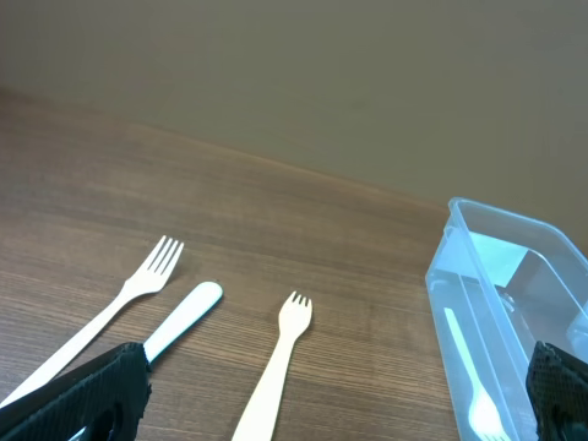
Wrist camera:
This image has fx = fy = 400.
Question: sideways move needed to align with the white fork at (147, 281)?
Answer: That's 6.3 in to the left.

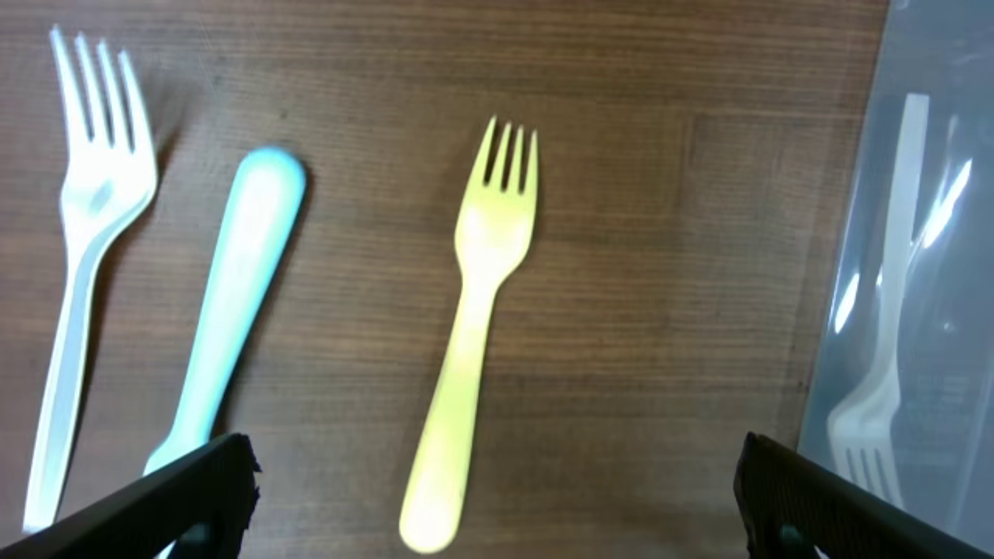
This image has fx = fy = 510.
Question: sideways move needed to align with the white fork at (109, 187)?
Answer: That's 5.1 in to the left.

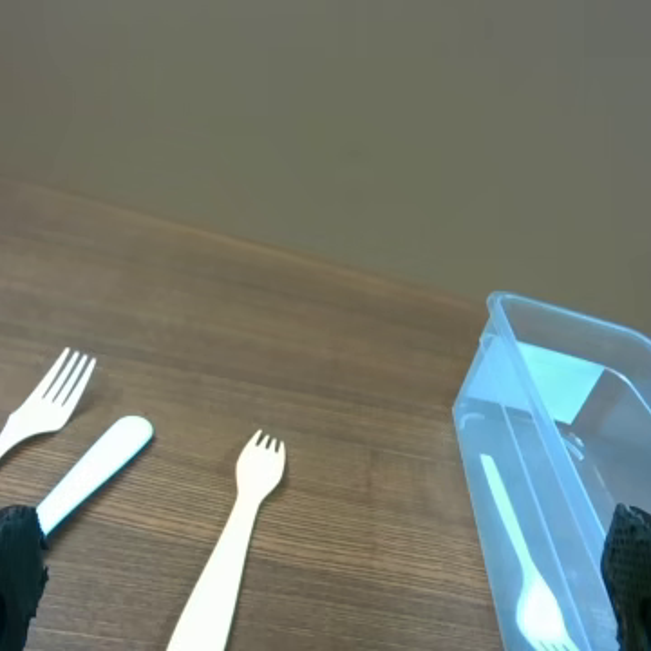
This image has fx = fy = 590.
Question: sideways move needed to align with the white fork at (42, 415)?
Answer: That's 6.3 in to the left.

